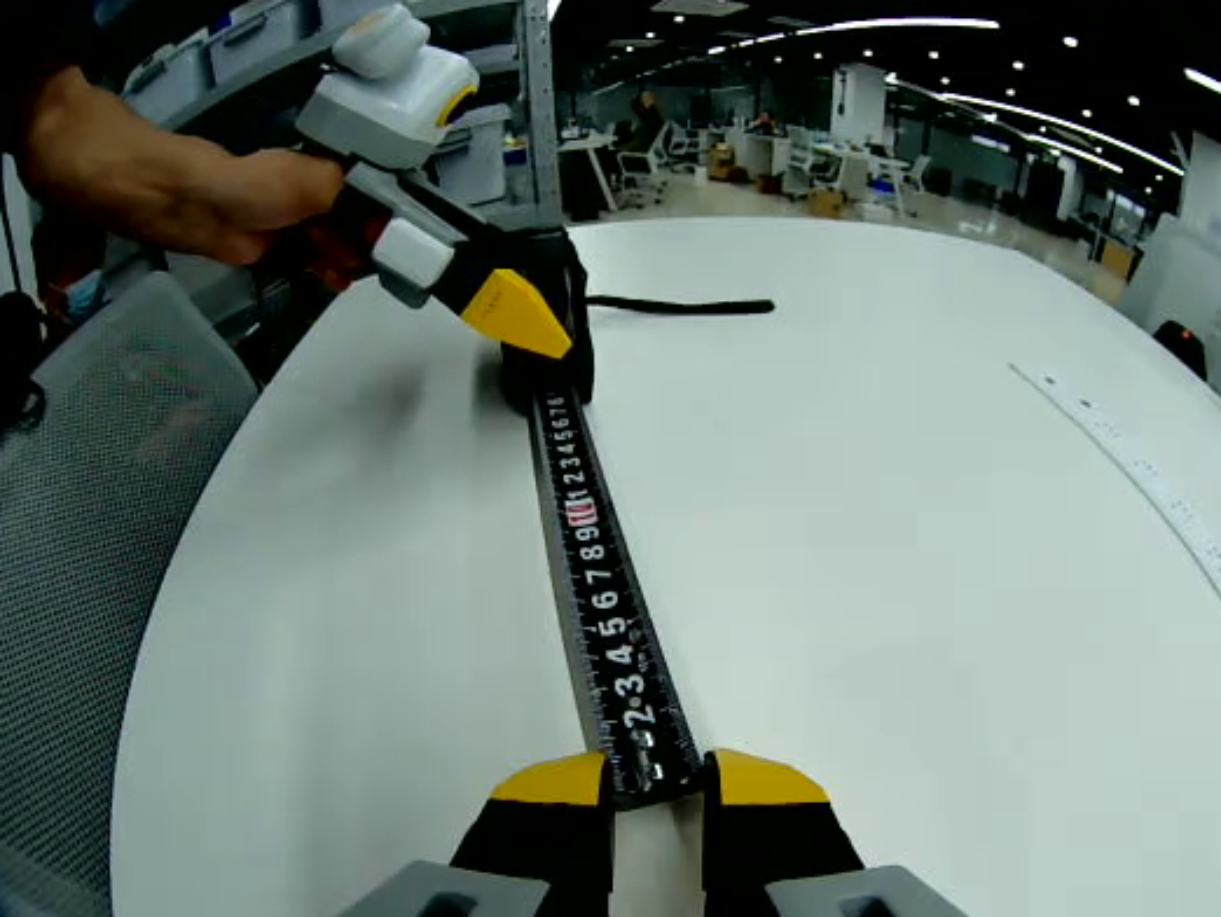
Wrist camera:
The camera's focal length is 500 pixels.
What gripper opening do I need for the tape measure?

2.5 cm

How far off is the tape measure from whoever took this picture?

12.6 cm

